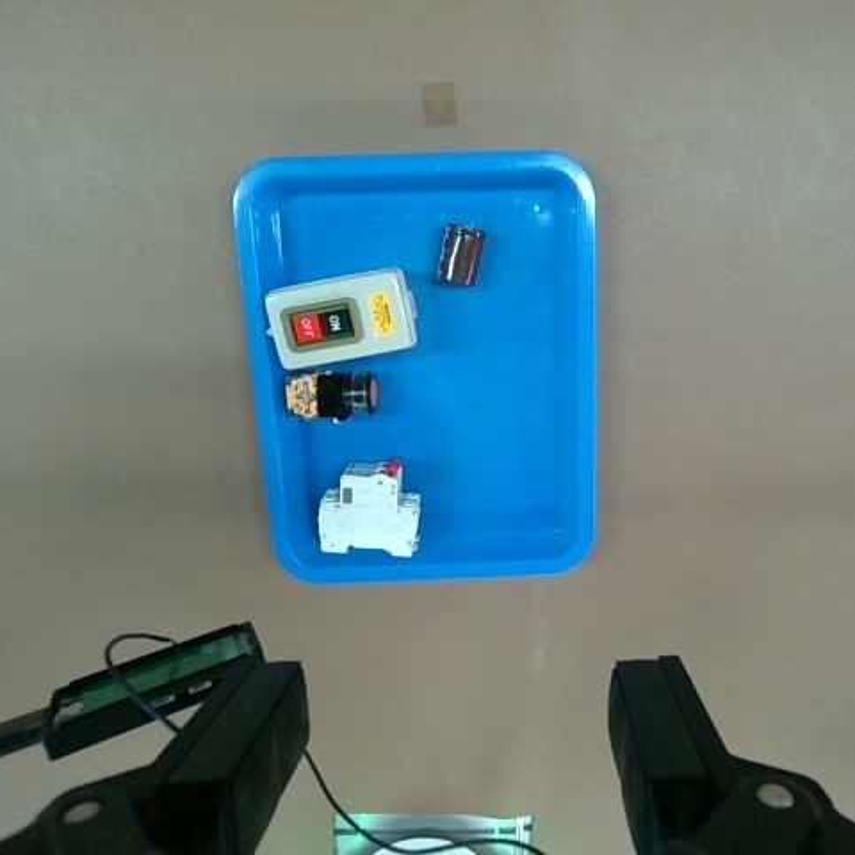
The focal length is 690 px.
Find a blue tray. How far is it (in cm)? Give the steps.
Pixel: (487, 414)
Edges: (413, 156), (422, 578)
Span in the image = sqrt((422 - 413)^2 + (578 - 156)^2) = 422 px
Real span: about 32.9 cm
Distance from the camera = focal length * real span / span in the image = 690 * 32.9 / 422 = 53.8 cm
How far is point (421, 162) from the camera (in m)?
0.494
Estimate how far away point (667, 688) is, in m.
0.139
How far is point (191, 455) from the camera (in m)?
0.572
